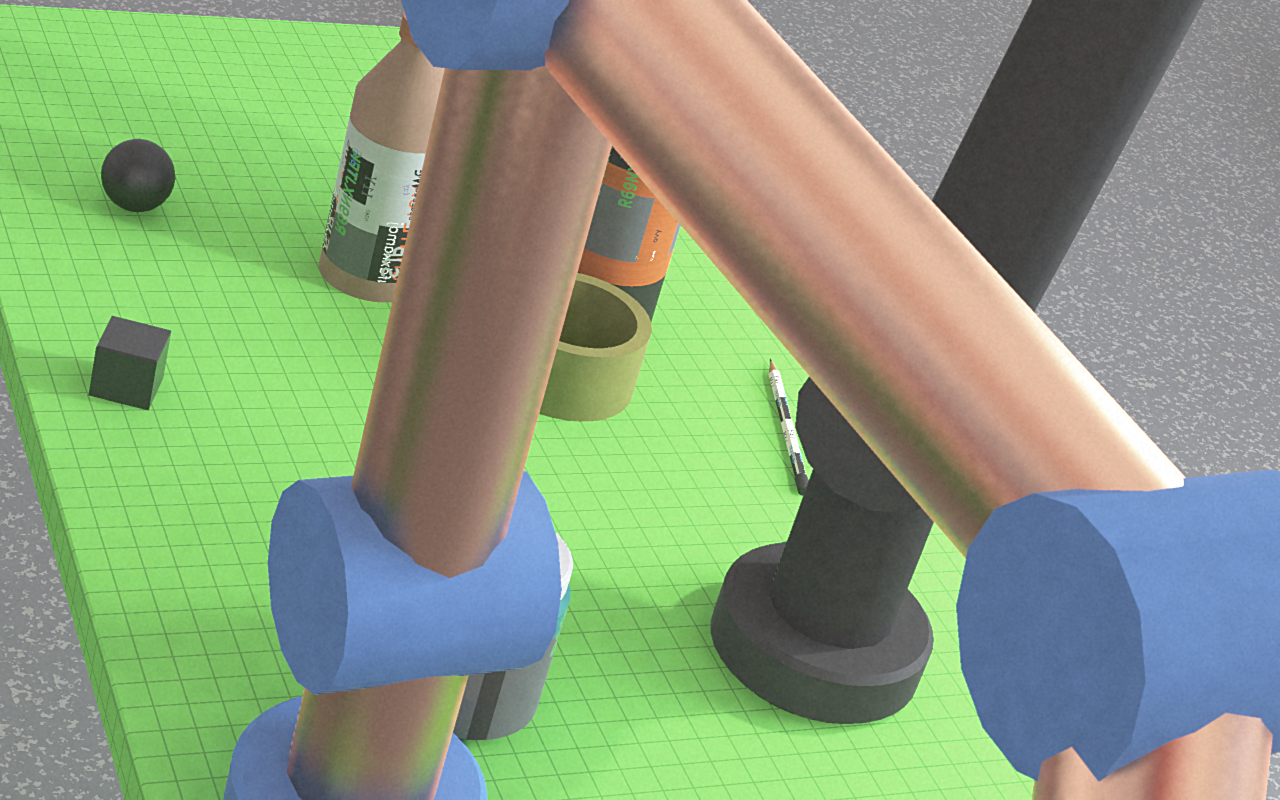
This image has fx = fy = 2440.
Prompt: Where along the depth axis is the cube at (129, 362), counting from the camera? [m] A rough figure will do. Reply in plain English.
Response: The cube at (129, 362) lies at roughly 1.4 m from the camera.

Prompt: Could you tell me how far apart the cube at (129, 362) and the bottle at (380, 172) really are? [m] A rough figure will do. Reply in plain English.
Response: In the real scene, the cube at (129, 362) and the bottle at (380, 172) are separated by 0.2 m, point to point.

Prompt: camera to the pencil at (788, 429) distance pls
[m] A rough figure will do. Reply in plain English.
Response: The depth of the pencil at (788, 429) is 1.5 m.

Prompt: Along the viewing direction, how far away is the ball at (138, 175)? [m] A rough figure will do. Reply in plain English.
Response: The range from the camera to the ball at (138, 175) is 1.5 m.

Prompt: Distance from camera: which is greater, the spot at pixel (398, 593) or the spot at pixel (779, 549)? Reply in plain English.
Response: Out of the spot at pixel (398, 593) and the spot at pixel (779, 549), the one further from the camera is the spot at pixel (779, 549).

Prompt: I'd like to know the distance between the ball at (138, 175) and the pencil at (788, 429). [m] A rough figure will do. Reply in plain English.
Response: The vector from the ball at (138, 175) to the pencil at (788, 429) has a length of 0.4 m.

